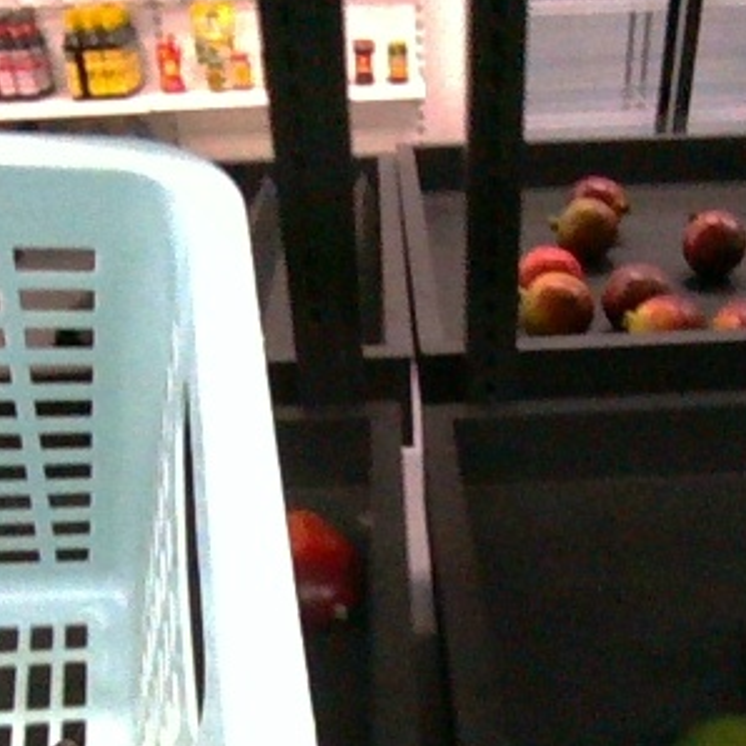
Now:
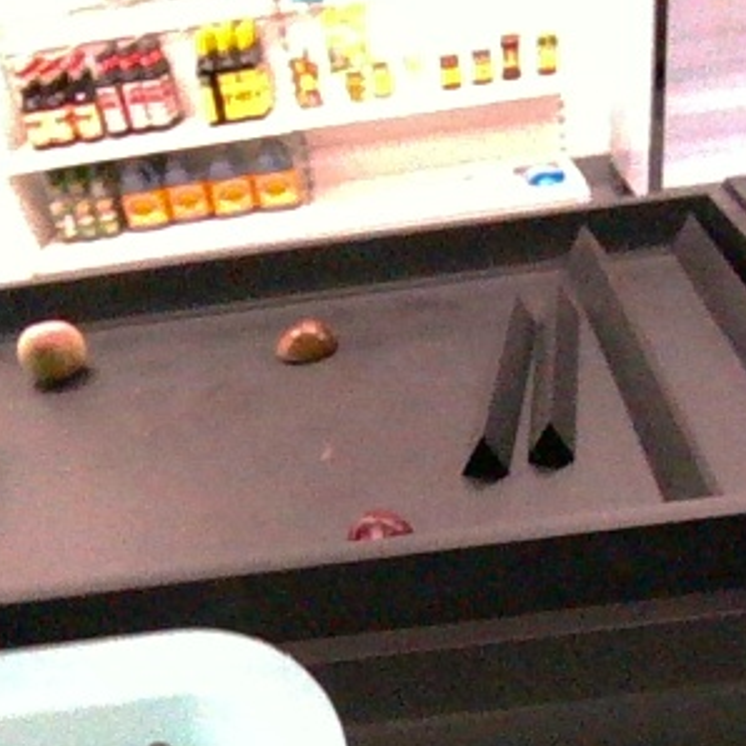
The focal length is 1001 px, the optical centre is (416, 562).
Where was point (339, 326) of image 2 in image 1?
hidden
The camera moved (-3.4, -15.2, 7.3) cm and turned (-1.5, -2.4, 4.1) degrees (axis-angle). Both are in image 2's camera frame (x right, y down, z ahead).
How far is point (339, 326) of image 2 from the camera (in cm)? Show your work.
In image 1: hidden, so can't triangulate
Estimated depth: about 131.5 cm
